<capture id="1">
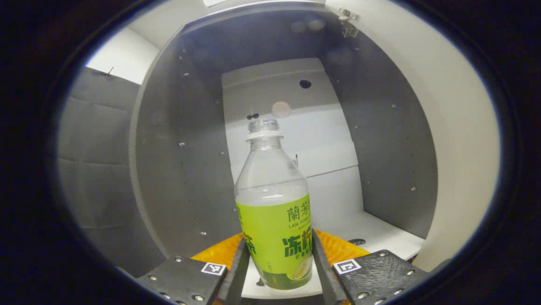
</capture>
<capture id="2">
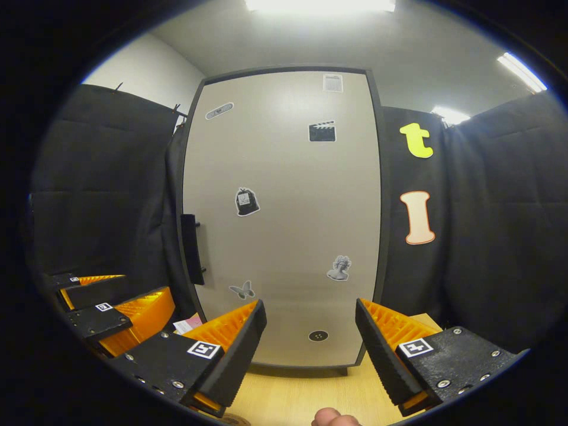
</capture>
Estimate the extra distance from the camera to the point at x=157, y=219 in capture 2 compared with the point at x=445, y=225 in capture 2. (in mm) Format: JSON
{"answer_mm": 263}
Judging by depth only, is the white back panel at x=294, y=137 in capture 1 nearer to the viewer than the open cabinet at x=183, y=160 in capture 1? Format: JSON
{"answer": false}
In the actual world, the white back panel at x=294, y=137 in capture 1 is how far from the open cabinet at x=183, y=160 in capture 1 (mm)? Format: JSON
{"answer_mm": 296}
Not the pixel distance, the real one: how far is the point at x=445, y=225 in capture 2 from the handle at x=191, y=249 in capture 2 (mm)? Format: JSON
{"answer_mm": 1111}
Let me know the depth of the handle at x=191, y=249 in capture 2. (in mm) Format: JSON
{"answer_mm": 297}
